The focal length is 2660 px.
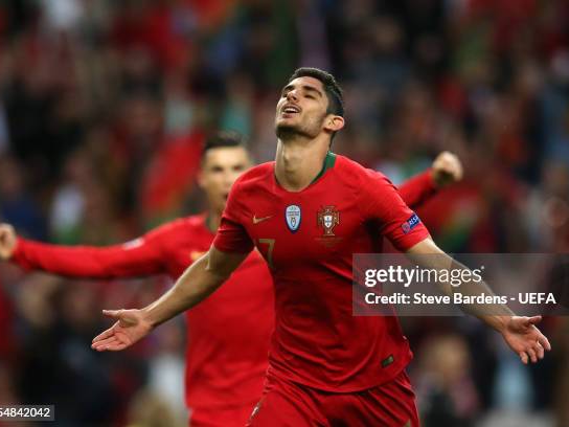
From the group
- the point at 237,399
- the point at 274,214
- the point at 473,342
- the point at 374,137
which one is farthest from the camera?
the point at 374,137

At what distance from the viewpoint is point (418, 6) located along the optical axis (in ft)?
98.0

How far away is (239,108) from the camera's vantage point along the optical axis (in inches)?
1131

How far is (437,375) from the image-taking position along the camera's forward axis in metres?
21.3

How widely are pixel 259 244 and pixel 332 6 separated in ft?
60.3

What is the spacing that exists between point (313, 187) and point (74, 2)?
69.6 feet

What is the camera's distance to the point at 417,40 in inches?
1172

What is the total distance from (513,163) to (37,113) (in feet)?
19.7

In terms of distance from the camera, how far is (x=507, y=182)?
2577 centimetres

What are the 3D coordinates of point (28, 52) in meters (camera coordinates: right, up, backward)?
(-3.02, 1.89, -31.37)

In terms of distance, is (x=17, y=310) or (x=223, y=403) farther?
(x=17, y=310)

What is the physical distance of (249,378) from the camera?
15.5 meters

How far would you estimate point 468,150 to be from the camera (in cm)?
2654

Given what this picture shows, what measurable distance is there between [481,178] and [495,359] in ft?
9.37

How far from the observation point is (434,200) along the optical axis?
25151 millimetres

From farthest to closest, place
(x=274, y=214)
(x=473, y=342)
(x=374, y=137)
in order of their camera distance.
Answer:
(x=374, y=137), (x=473, y=342), (x=274, y=214)

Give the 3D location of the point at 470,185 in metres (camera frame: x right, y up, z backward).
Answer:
(1.79, 0.27, -25.59)

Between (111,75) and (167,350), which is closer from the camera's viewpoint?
(167,350)

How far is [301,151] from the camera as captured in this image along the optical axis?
13.1 m

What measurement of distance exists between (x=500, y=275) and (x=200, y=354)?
5177 millimetres

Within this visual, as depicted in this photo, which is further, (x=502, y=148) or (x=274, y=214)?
(x=502, y=148)

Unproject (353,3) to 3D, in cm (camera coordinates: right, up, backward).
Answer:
(79, 242, -3061)

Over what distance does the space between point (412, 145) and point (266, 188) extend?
13389mm
